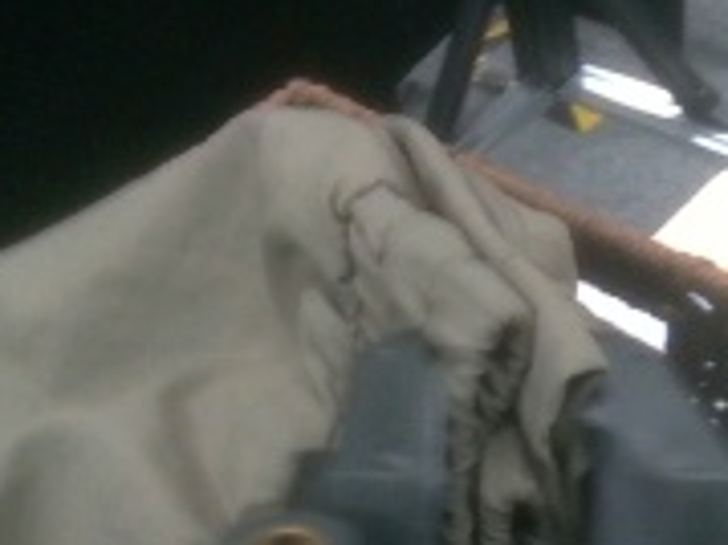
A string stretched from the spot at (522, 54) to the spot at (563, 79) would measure 8 cm.
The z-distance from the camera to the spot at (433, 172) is 12 cm.
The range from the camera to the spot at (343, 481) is 8 cm.
